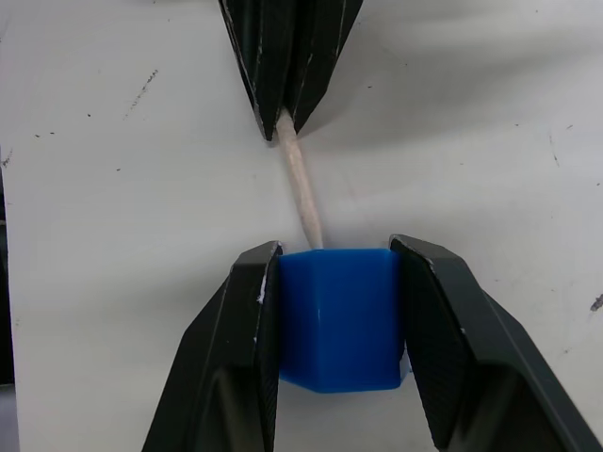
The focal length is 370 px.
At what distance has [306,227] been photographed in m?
0.105

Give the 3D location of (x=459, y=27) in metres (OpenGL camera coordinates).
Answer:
(0.054, 0.067, -0.125)

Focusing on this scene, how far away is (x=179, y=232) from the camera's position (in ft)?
0.340

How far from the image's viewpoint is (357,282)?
0.078 metres

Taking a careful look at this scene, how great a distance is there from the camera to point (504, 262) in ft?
0.348

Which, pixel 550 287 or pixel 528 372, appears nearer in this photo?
pixel 528 372

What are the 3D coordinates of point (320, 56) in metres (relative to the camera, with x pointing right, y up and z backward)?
(0.005, 0.041, -0.091)

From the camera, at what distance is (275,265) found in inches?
3.34

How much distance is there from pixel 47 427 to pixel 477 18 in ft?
0.585

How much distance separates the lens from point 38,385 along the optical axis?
9.3 cm

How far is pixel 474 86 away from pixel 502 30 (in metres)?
0.027

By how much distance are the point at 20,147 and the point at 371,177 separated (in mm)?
105

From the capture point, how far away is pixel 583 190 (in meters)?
0.114

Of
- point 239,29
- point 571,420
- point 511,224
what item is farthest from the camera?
point 511,224

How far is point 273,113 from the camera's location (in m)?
0.100

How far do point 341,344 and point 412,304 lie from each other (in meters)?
0.018

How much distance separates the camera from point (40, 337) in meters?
0.096

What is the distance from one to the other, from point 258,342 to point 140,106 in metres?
0.087

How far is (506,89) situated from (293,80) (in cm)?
7.5

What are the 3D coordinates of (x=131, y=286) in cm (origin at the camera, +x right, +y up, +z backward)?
(-4.6, -1.7, -9.9)

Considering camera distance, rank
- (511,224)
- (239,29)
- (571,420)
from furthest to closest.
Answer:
(511,224) → (239,29) → (571,420)

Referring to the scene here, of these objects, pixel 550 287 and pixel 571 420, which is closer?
pixel 571 420
